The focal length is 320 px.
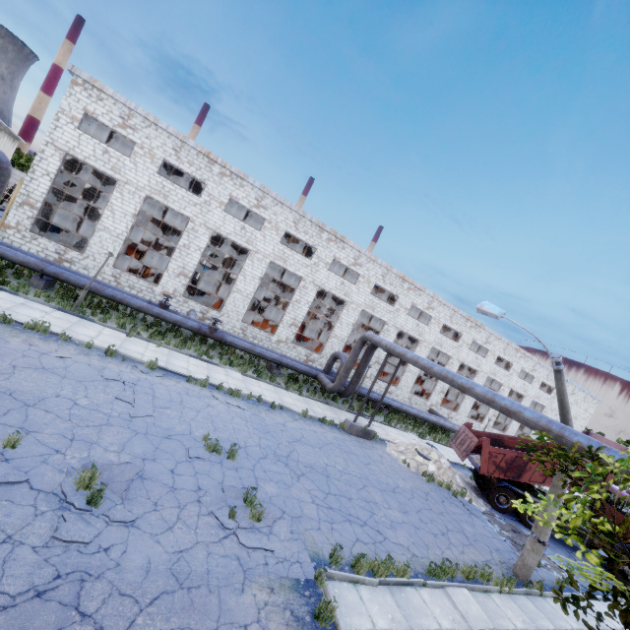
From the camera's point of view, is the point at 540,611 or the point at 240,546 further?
the point at 540,611

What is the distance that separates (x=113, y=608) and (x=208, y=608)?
4.70ft

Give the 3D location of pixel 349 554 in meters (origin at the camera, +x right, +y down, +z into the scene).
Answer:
(0.89, 6.09, 8.00)

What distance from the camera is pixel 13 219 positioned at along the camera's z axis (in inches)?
711

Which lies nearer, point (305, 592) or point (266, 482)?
point (305, 592)

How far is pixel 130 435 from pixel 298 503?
500 centimetres

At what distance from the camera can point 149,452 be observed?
8.11m

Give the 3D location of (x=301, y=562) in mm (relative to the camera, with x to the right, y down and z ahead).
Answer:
(-296, 5523, 7027)

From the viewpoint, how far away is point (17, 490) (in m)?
5.57

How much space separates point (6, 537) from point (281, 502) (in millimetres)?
5689

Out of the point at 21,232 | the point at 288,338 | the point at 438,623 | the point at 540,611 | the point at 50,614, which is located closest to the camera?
the point at 50,614

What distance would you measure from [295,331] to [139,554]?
20.3 metres

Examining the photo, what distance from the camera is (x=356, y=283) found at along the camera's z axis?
26.6m

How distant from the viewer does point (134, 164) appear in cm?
1958

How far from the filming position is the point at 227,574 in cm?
593

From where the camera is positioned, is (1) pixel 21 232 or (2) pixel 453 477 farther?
(1) pixel 21 232

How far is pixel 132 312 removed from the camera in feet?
59.3

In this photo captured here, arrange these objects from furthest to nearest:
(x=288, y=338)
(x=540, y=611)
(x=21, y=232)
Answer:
1. (x=288, y=338)
2. (x=21, y=232)
3. (x=540, y=611)

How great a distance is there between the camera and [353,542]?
8.51 metres

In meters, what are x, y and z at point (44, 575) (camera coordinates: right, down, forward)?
(-3.93, 3.78, 4.58)

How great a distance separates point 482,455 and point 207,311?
63.0ft

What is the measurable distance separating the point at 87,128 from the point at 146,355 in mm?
18506

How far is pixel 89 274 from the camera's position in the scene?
1984 centimetres
